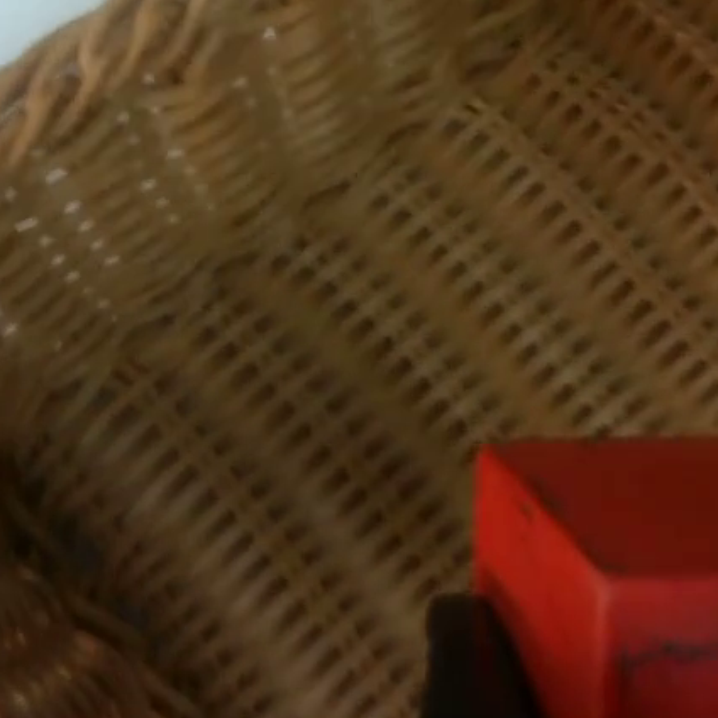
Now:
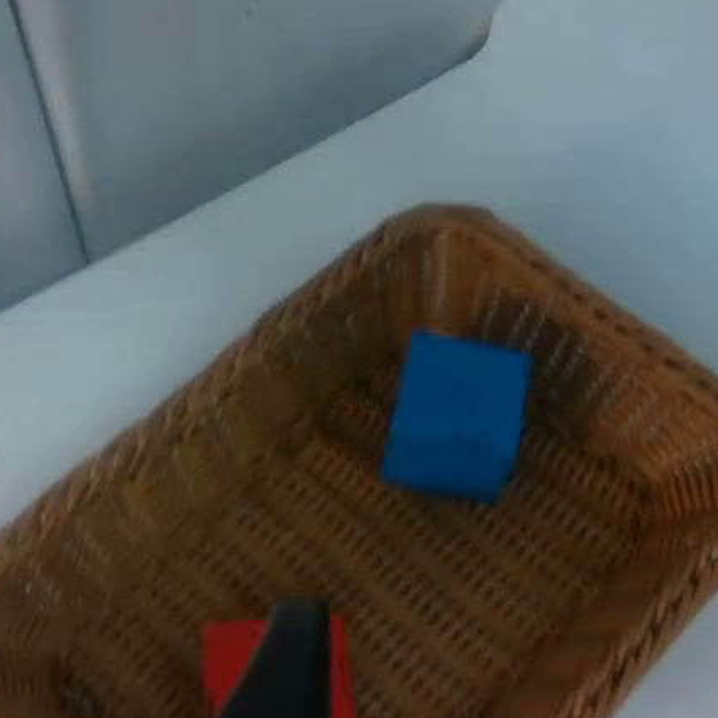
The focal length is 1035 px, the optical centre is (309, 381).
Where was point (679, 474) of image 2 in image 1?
out of view
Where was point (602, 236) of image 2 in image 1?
out of view
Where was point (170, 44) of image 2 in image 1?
out of view
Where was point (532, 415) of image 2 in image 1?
out of view
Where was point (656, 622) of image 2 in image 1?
out of view
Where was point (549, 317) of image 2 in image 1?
out of view
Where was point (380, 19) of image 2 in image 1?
out of view
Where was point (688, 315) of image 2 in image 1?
out of view
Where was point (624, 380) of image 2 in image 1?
out of view
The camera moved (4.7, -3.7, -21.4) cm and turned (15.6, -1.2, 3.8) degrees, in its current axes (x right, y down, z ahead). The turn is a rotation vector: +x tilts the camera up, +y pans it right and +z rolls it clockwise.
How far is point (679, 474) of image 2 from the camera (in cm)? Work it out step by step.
Match in image 1: out of view, so can't triangulate
Depth ≈ 42.6 cm
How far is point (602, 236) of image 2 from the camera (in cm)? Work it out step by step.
Match in image 1: out of view, so can't triangulate
Depth ≈ 52.9 cm
